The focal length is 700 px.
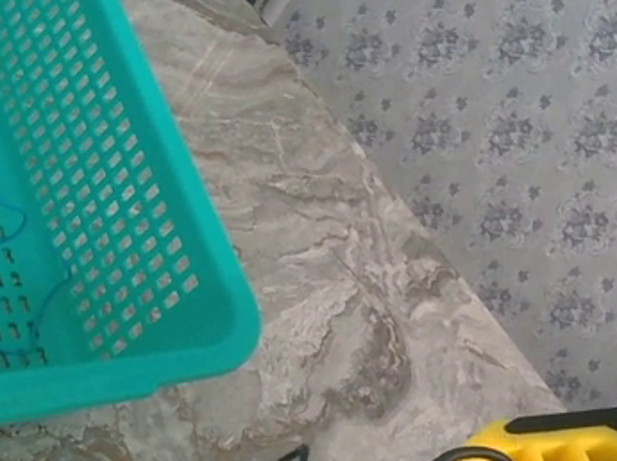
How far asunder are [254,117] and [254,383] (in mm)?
264

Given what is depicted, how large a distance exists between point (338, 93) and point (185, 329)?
0.511m

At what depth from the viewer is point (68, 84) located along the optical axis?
1.324ft

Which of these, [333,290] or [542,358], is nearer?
[333,290]

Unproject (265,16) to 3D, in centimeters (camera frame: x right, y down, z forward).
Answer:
(-4.4, -23.3, 81.4)

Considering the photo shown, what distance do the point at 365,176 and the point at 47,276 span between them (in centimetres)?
34.1

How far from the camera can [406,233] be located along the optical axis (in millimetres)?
639

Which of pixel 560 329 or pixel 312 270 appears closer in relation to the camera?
pixel 312 270

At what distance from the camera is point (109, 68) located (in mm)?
386

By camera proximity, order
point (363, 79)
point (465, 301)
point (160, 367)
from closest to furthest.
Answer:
1. point (160, 367)
2. point (465, 301)
3. point (363, 79)

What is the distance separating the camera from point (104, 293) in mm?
363

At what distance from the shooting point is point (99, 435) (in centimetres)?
35.4

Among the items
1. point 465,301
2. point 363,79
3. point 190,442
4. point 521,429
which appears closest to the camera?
point 521,429

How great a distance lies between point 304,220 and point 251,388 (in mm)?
175

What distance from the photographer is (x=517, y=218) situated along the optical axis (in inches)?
27.21

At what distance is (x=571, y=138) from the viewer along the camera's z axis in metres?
0.644

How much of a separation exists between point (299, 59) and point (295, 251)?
0.344m

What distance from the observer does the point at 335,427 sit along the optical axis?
1.450 ft

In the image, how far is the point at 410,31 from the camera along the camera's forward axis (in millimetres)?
725

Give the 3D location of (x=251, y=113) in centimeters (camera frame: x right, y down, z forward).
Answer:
(-4.6, -9.7, 61.6)

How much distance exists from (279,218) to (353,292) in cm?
7.9

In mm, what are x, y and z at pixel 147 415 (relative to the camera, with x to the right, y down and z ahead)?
(-84, 98, 375)

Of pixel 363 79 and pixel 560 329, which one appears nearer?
pixel 560 329
